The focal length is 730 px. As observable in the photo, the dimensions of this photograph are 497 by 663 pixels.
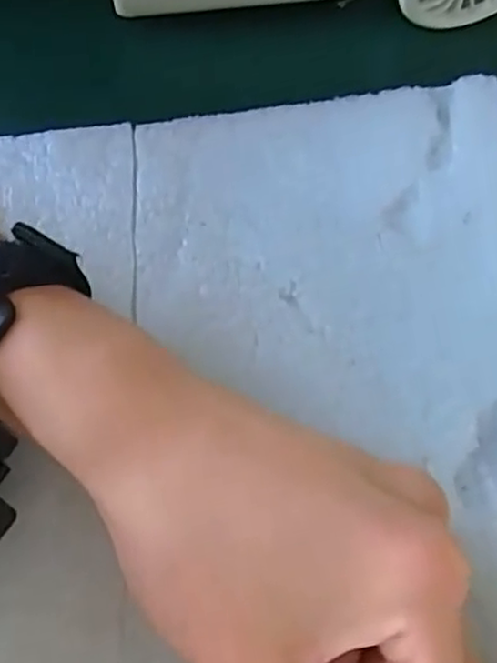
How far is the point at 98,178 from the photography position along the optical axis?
268 millimetres

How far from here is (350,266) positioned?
0.865 ft

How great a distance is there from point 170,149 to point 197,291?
5.9cm

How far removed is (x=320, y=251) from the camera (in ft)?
0.865

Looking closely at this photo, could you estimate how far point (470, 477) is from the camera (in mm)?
247

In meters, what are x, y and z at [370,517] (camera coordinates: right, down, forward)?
(0.028, 0.042, 0.175)

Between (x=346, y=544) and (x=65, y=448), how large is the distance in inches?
2.71

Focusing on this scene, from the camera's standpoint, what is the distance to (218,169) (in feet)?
0.891

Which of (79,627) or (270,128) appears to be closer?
(79,627)

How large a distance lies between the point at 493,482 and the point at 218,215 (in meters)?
0.130

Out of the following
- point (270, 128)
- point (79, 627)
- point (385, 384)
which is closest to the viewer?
point (79, 627)

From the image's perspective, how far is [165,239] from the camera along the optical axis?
263 millimetres

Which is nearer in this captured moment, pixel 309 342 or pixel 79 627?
pixel 79 627

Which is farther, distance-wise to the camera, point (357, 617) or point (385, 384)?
point (385, 384)

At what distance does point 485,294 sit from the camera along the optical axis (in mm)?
260

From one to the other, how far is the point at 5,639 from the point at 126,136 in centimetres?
17.8

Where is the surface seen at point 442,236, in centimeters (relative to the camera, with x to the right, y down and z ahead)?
(6.9, -3.4, 26.6)

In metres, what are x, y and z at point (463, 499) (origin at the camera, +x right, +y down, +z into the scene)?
(0.068, 0.053, 0.244)

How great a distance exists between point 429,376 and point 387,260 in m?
0.043

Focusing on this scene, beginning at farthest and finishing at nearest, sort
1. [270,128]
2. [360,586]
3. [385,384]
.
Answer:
[270,128] → [385,384] → [360,586]

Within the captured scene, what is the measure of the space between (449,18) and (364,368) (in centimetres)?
15.7

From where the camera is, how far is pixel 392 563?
0.557 feet

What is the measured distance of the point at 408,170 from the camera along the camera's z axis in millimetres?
271
